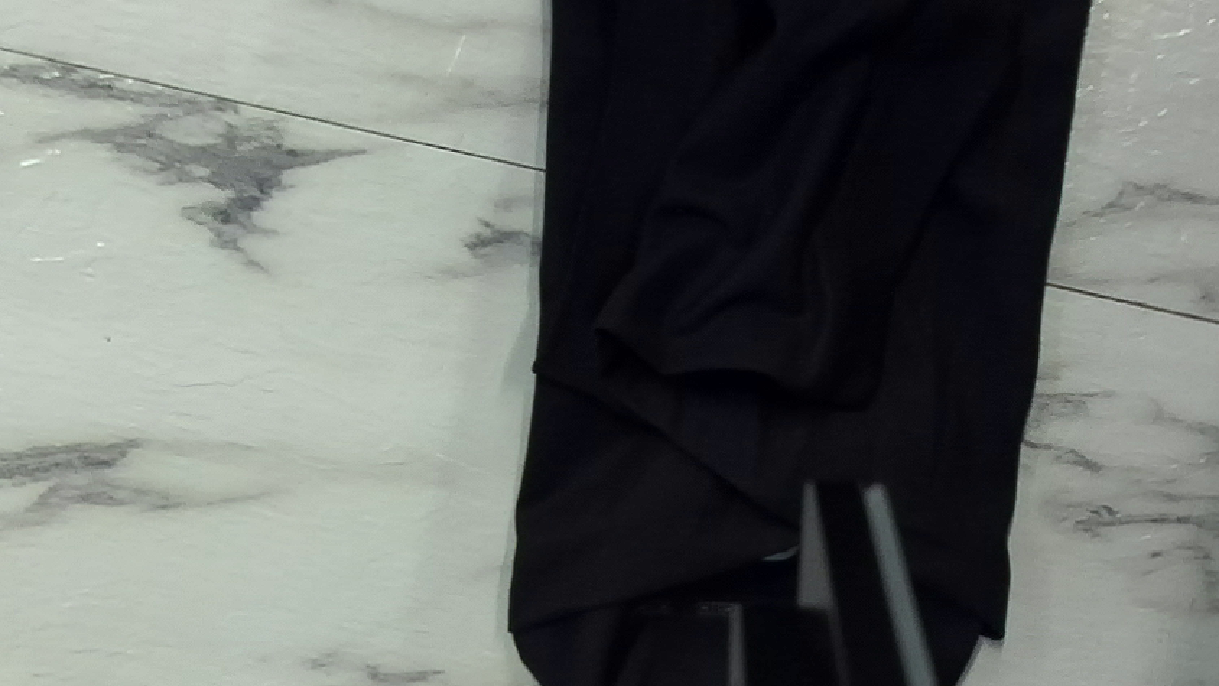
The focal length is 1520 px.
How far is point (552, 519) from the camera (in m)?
0.549
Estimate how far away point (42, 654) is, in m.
0.541
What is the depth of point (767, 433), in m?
0.536
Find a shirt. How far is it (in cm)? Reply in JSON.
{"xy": [821, 163], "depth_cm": 51.0}
